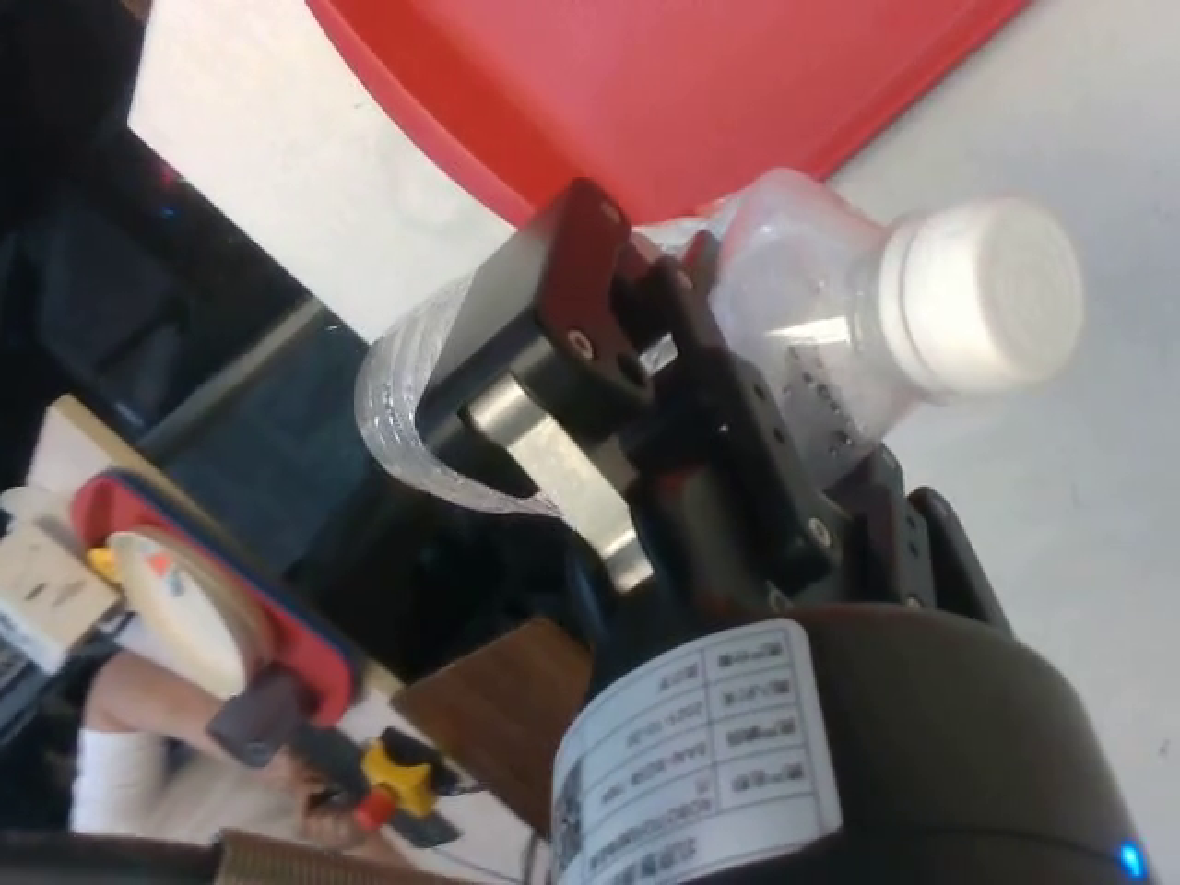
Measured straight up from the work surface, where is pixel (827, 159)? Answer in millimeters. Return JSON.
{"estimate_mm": 15}
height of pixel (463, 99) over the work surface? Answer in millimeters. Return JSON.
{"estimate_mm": 15}
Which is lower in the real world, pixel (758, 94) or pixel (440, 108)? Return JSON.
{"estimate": "pixel (758, 94)"}
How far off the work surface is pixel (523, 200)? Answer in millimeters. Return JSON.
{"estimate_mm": 28}
